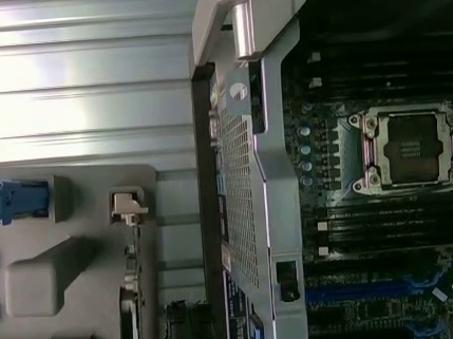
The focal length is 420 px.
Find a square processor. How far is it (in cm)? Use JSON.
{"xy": [412, 140], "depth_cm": 34.2}
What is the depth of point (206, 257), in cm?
34.9
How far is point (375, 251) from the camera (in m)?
0.313
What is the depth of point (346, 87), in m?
0.340
